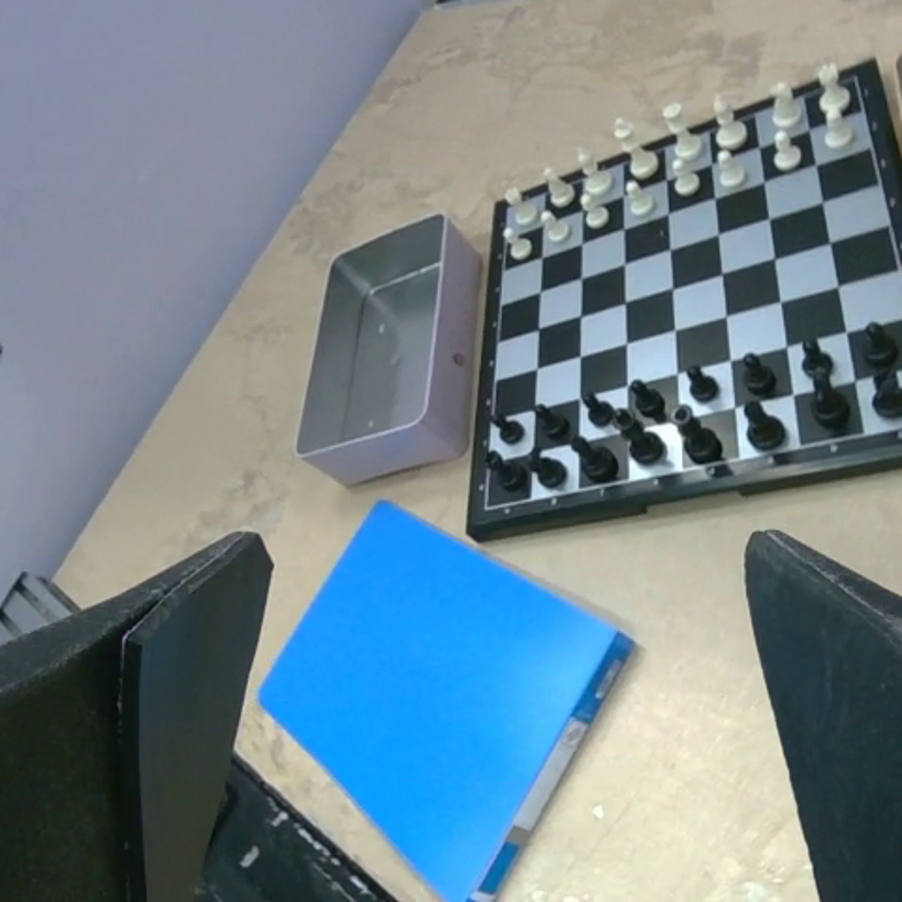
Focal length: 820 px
* **left or right from the gripper to the board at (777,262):** right
* **fingertip plane to the board:** 12.2 inches
* **estimated depth of the pawn at (788,155):** 19.8 inches
* **required lateral move for the pawn at (788,155):** right
